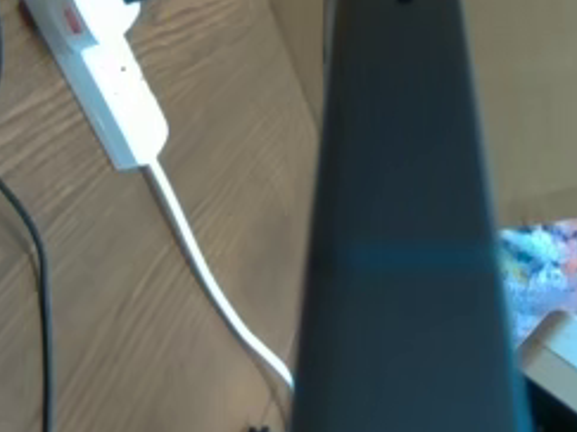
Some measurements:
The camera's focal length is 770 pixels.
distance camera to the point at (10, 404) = 510 millimeters
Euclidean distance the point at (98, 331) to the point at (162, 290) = 87 millimeters
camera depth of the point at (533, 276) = 1053 millimeters
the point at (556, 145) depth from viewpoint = 936 millimeters
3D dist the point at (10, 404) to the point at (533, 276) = 748 millimeters
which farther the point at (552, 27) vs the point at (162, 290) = the point at (552, 27)
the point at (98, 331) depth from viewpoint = 590 millimeters
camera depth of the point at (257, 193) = 843 millimeters
